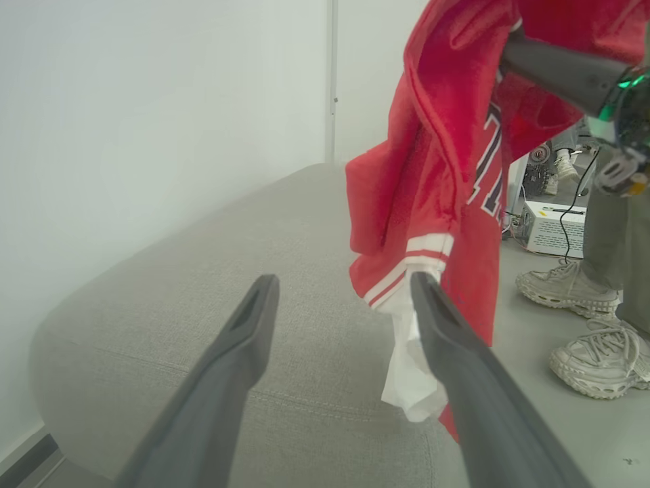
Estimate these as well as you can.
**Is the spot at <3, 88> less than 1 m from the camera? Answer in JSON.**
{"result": true}

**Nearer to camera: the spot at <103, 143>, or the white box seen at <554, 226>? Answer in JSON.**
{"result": "spot at <103, 143>"}

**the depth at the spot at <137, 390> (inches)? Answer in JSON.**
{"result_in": 14.3}

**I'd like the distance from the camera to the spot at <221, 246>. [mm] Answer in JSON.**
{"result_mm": 632}

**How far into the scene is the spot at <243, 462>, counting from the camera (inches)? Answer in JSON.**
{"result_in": 12.5}

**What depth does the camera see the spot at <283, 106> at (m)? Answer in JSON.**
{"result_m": 1.266}

